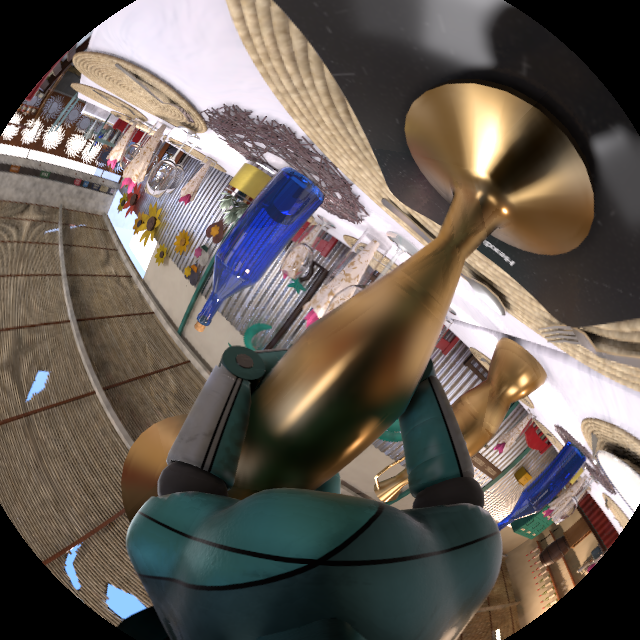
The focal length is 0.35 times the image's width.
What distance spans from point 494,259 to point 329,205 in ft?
1.224

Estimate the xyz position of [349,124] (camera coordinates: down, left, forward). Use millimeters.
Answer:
(-138, -21, 113)

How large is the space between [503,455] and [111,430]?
356.9 cm

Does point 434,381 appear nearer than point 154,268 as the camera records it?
Yes

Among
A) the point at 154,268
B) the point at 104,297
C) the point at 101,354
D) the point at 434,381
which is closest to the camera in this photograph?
the point at 434,381

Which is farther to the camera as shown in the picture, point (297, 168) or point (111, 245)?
point (111, 245)

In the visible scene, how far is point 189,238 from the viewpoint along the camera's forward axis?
225.1cm

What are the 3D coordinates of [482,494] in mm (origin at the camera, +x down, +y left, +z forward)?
(43, -40, 32)

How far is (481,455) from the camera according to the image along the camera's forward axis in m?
1.528

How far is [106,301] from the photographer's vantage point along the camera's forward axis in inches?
70.84

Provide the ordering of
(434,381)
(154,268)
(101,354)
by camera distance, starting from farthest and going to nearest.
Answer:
1. (154,268)
2. (101,354)
3. (434,381)

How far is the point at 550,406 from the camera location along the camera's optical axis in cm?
29.3

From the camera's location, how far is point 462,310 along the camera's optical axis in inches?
15.46

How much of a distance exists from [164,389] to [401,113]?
2338 millimetres

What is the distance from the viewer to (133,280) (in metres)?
2.476

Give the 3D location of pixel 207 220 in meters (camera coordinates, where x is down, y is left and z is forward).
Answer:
(-1.144, 1.293, 2.154)

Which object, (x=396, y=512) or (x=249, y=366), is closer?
(x=396, y=512)

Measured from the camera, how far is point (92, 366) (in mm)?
1181

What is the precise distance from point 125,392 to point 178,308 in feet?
4.319

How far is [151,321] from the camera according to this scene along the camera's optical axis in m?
2.217

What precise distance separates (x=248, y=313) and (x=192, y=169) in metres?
2.246

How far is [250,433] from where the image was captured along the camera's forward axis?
6.5cm

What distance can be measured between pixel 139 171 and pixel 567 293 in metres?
0.802
